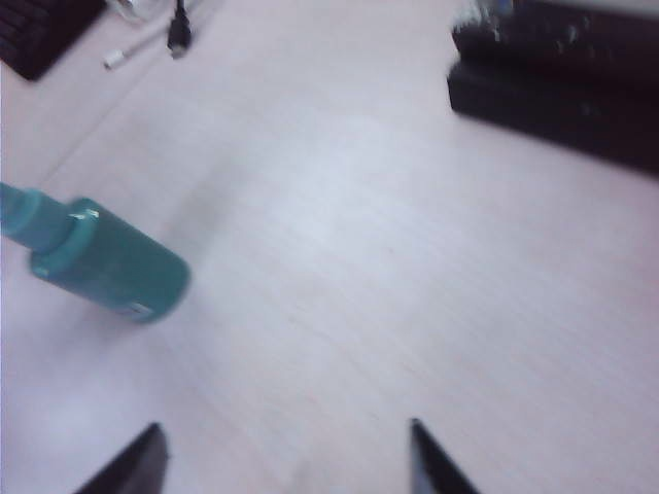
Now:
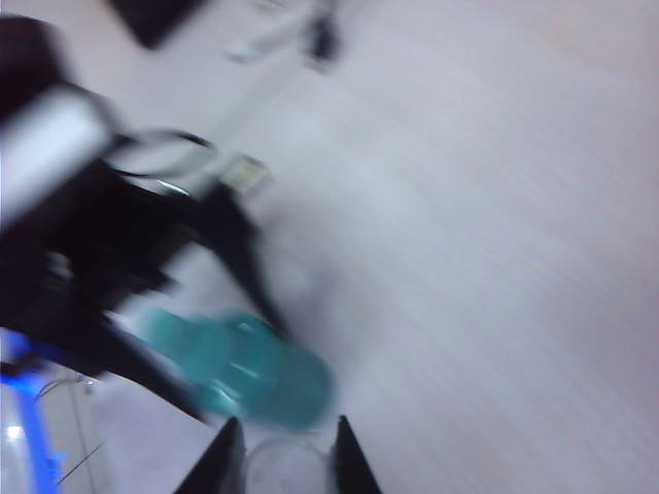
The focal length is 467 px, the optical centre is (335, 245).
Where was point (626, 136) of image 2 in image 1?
[398, 38]
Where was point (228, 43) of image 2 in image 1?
[100, 57]
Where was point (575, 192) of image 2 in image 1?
[366, 84]
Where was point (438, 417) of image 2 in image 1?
[273, 270]
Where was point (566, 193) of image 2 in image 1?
[360, 87]
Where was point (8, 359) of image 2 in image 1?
out of view
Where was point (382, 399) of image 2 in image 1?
[230, 274]
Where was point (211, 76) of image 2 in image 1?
[85, 84]
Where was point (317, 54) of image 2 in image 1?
[172, 42]
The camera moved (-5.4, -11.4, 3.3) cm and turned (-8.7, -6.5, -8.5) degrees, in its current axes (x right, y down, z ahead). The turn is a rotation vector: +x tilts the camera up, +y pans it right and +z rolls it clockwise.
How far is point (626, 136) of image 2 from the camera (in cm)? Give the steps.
Same point in image 1: (398, 38)
Lens distortion: small
With the camera's turn undone = (398, 38) rotated by (8.7, 6.5, 8.5) degrees = (500, -43)
Parallax in y = -43 - 136 = -179 px
Pixels from centre = -43 - 245 = -288 px
Depth = (focal length * move down - pixels from centre * move ahead) / parallax = (467 * (-11.4) - (-288) * 3.3) / (-179) = (-5323.8 - (-950.4)) / (-179) = -4373.4 / (-179) = 24.4 cm
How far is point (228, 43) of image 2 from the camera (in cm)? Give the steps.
Same point in image 1: (100, 57)
Lens distortion: small
With the camera's turn undone = (100, 57) rotated by (8.7, 6.5, 8.5) degrees = (183, -51)
Parallax in y = -51 - 43 = -94 px
Pixels from centre = -51 - 245 = -296 px
Depth = (focal length * move down - pixels from centre * move ahead) / parallax = (467 * (-11.4) - (-296) * 3.3) / (-94) = (-5323.8 - (-976.8)) / (-94) = -4347 / (-94) = 46.2 cm
